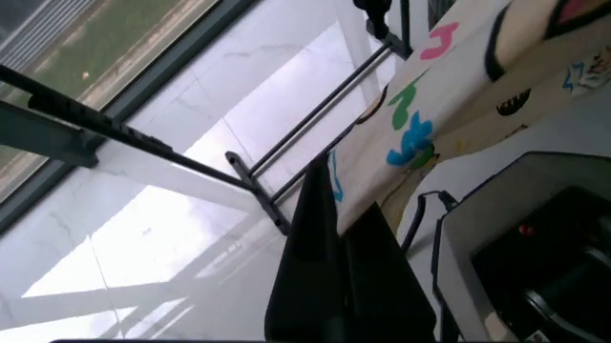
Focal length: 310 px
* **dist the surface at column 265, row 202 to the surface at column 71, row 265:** 0.97 m.
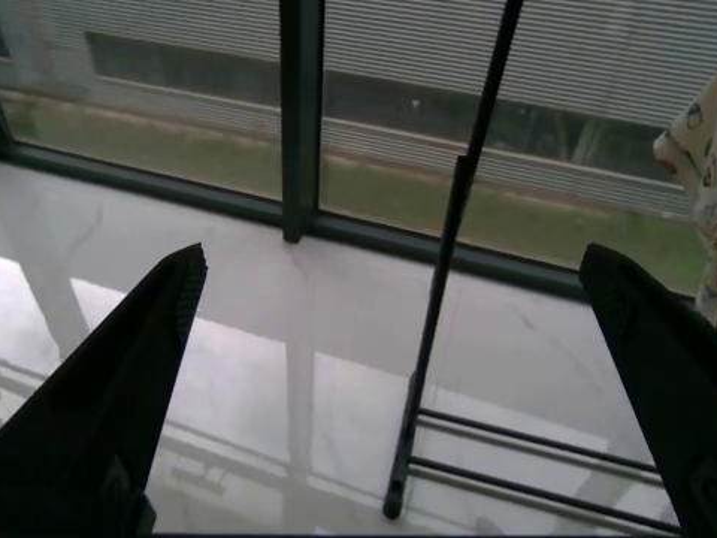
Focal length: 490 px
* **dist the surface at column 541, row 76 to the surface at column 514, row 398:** 0.94 m.
